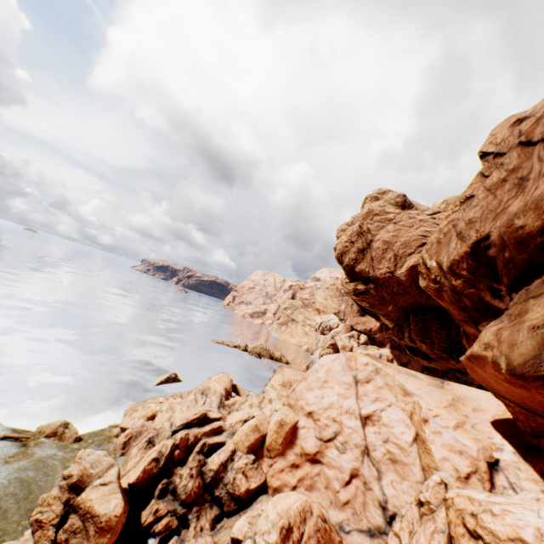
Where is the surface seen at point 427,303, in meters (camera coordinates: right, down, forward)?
(23.63, 4.86, 41.44)

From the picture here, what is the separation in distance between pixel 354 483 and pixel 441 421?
4839 mm

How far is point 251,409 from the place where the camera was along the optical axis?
16438 mm

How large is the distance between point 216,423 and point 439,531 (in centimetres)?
1057

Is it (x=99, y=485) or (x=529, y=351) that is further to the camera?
(x=99, y=485)

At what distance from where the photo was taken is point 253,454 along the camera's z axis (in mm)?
14078

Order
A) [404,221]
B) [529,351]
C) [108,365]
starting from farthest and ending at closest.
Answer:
[404,221], [108,365], [529,351]

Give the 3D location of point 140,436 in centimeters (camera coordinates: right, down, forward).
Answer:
(-782, 979, 1619)

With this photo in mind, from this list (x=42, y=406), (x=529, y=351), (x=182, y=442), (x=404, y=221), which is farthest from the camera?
(x=404, y=221)

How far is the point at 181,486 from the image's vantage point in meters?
12.7

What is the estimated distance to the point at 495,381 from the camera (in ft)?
29.8

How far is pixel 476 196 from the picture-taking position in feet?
40.5

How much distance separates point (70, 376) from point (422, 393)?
93.3 feet

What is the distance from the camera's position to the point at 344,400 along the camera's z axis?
13719mm

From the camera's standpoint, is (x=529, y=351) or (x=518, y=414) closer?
(x=529, y=351)

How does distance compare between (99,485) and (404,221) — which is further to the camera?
(404,221)

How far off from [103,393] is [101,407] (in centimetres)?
251

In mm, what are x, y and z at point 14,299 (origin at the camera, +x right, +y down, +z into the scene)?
(-39508, 4231, 41656)

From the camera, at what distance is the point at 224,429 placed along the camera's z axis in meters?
15.2

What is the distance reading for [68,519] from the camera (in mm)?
10273

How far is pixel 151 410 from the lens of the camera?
18.5 metres

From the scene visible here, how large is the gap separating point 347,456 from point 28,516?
13.5m

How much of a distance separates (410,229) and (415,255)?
4.98 metres
